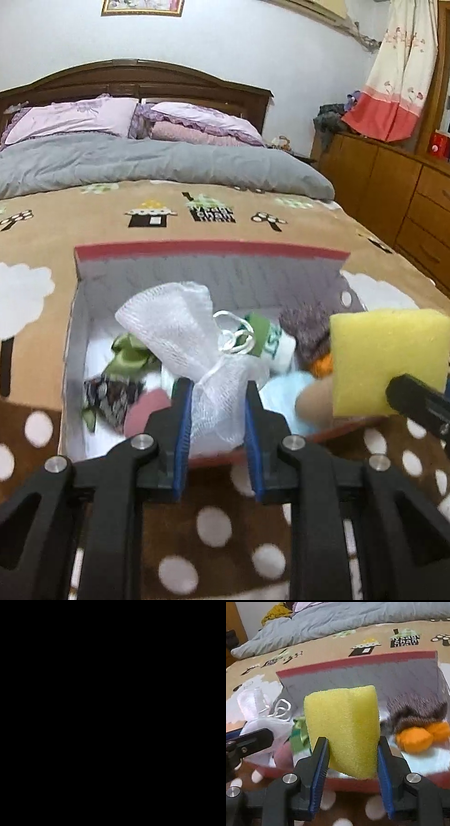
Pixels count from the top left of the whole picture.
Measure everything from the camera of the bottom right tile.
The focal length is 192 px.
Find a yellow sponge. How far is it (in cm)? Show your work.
Position in the image: (343, 729)
Edge pixels: (338, 688), (347, 774)
Size in the image = sqrt((347 - 338)^2 + (774 - 688)^2) = 86 px
Physical size: about 5.4 cm
Distance from the camera = focal length * physical size / size in the image = 192 * 5.4 / 86 = 12.1 cm
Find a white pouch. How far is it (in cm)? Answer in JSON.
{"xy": [256, 708], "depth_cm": 17.7}
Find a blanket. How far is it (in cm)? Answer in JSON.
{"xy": [429, 608], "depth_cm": 77.5}
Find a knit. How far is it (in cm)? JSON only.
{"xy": [416, 709], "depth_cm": 21.6}
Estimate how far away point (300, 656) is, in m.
0.749
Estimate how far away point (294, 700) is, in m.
0.367
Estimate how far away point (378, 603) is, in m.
0.920
